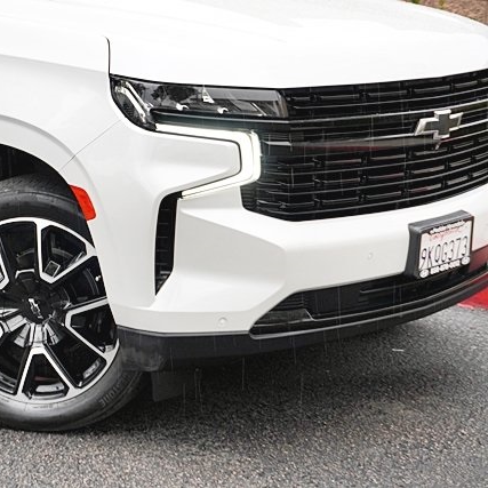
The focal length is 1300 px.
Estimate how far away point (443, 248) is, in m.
4.13
